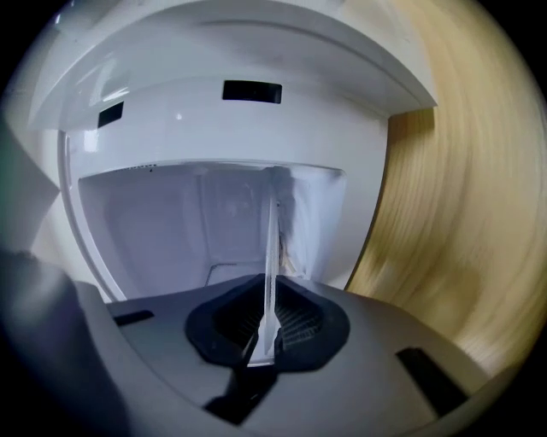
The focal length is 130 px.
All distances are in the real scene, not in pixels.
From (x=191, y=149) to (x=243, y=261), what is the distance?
0.363 m

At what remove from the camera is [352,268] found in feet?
0.287

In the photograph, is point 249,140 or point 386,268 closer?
point 249,140

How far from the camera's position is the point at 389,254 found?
2.99 inches

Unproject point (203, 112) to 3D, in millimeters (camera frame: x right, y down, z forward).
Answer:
(-29, -44, 42)

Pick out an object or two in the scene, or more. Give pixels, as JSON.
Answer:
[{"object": "clear round glass turntable plate", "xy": [272, 238]}]

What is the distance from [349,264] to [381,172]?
0.067 meters

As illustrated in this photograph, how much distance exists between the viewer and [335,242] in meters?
0.075

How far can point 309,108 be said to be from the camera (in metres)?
0.046

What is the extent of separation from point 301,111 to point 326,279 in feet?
0.346

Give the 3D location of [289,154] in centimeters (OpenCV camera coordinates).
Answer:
(0.7, -2.7, 5.3)

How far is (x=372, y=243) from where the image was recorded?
0.090 meters

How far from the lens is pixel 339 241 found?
0.075 m

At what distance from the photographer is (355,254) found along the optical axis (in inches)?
3.23

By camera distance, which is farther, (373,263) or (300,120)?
(373,263)

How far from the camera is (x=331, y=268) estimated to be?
83mm

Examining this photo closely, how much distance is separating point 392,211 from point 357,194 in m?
0.040
